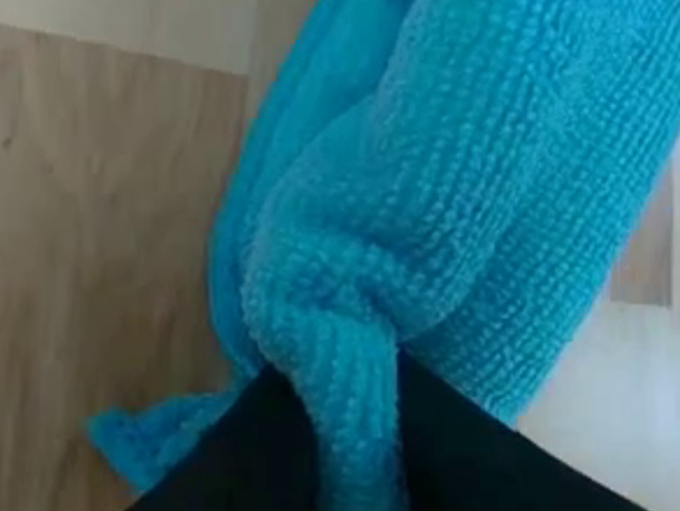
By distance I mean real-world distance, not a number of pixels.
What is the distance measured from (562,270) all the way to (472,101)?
0.100ft

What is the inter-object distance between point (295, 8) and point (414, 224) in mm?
44

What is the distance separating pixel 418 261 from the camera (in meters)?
0.094

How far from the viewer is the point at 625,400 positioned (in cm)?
13.1

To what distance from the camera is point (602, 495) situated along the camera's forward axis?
66 mm

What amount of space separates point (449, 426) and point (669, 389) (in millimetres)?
72

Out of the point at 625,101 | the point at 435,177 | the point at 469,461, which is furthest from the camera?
the point at 625,101

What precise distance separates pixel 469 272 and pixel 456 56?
0.089 feet

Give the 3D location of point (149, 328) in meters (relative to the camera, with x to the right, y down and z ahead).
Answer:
(-0.027, 0.010, 0.104)

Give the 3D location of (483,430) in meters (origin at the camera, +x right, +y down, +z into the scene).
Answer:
(0.014, 0.018, 0.077)

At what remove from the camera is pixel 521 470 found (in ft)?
0.228

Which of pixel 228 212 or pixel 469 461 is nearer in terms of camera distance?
pixel 469 461

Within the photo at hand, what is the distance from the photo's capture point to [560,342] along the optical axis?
0.112m

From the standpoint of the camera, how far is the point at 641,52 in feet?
0.377

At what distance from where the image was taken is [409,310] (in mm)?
94

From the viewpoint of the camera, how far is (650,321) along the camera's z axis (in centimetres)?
13.5

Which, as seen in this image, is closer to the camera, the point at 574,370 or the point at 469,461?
the point at 469,461

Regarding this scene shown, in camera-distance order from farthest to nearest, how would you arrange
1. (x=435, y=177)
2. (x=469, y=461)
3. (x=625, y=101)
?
1. (x=625, y=101)
2. (x=435, y=177)
3. (x=469, y=461)

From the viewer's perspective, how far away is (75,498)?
0.094 metres

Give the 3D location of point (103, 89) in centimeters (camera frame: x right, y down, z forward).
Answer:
(-3.3, -2.3, 10.2)

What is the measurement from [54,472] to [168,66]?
0.058m

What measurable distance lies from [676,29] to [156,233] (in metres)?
0.084

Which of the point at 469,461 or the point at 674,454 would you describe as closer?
the point at 469,461
